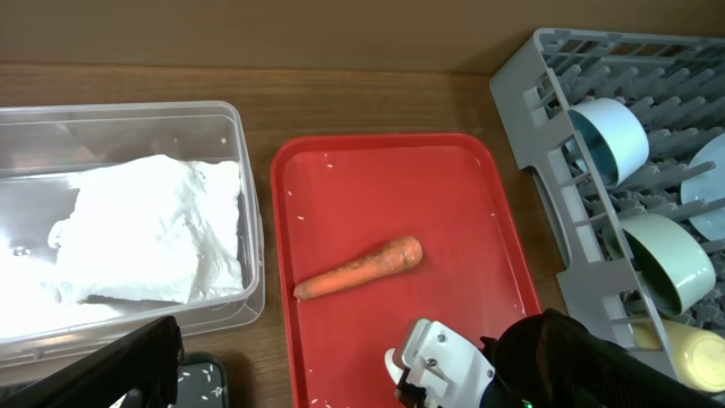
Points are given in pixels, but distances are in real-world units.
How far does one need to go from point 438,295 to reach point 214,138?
0.30 metres

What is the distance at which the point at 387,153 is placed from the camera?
48.3 centimetres

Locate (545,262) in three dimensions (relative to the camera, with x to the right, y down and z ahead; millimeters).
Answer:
(239, 75, 481)

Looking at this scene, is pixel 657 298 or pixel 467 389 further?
pixel 657 298

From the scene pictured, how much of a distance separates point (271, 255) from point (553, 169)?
36.7 cm

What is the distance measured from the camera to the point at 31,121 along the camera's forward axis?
306mm

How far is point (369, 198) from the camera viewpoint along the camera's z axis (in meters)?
0.45

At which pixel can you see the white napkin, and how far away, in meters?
(148, 245), 0.325 meters

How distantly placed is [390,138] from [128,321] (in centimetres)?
34.6

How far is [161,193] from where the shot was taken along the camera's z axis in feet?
1.13

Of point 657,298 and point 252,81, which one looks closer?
point 657,298

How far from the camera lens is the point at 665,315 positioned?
0.41 m

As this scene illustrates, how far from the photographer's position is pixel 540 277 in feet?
1.54

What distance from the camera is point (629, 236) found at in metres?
0.39

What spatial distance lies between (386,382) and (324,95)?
0.36 m

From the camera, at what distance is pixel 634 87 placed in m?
0.59

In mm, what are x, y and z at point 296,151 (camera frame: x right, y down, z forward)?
(-82, -66, 450)

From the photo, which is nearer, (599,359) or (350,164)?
(599,359)
